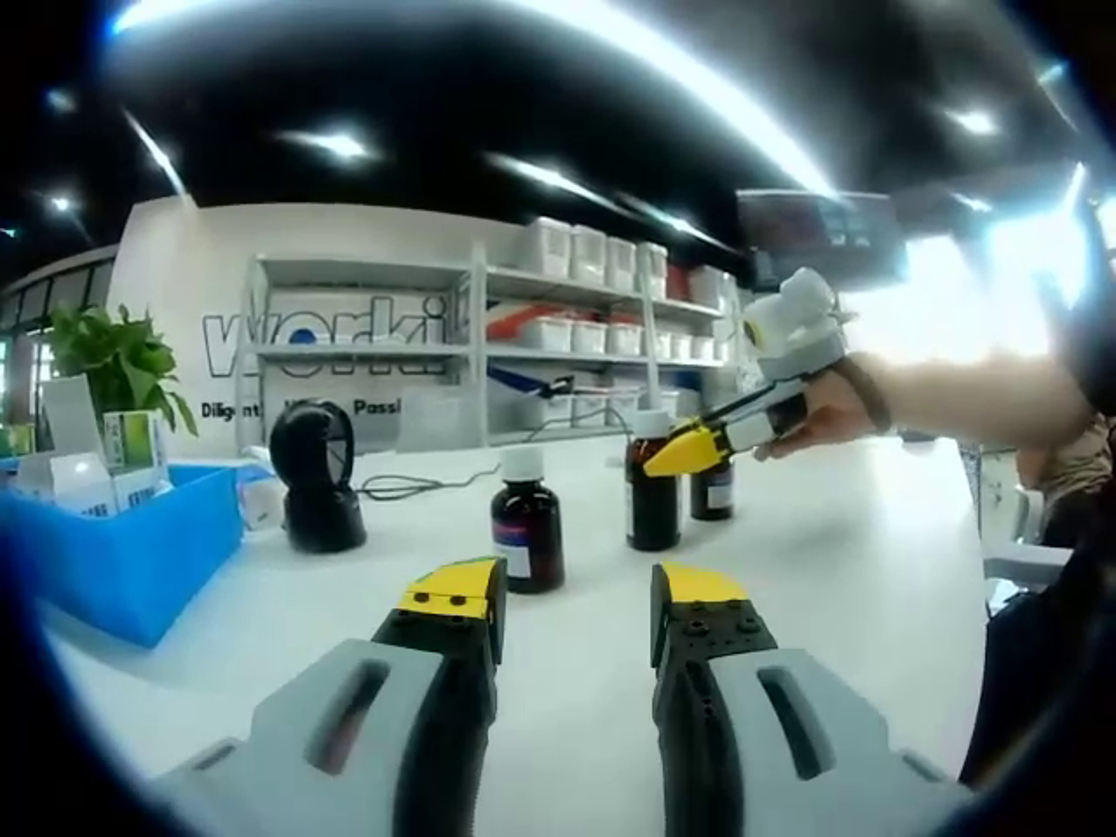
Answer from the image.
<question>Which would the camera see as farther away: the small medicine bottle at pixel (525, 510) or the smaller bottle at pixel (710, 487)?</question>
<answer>the smaller bottle</answer>
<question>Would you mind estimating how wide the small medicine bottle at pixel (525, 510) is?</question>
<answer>approximately 2 inches</answer>
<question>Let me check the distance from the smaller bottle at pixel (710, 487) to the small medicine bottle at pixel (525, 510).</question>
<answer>approximately 8 inches</answer>
